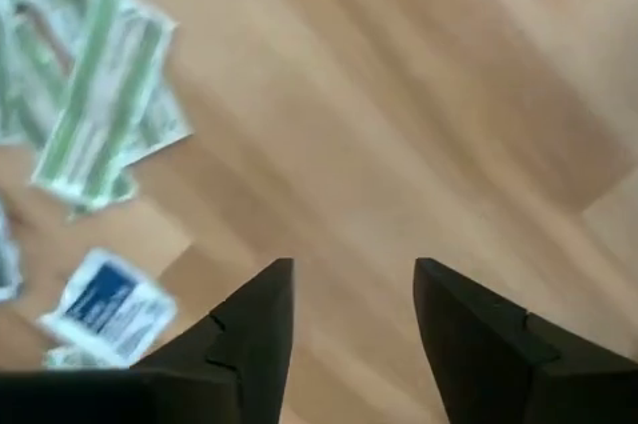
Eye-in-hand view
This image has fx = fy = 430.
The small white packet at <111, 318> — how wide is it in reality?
4.7 centimeters

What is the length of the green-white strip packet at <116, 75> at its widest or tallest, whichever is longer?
8.9 centimeters

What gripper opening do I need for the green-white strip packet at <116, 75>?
3.4 centimeters

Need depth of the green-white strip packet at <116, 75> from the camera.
17.8 centimeters

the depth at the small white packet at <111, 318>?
20.2 centimeters

